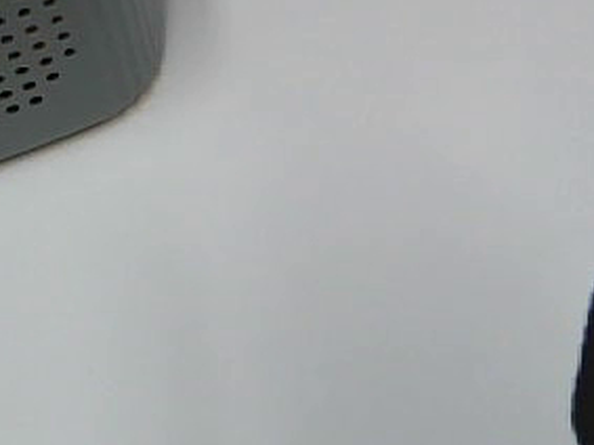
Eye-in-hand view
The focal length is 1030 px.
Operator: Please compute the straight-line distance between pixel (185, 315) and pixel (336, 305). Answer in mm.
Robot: 58mm
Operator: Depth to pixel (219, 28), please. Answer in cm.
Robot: 48.2cm
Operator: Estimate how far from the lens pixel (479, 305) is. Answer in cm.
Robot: 39.8cm
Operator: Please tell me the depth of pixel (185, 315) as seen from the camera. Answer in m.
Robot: 0.405m
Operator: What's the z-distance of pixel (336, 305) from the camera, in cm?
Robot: 40.2cm
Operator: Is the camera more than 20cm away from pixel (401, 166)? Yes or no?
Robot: yes
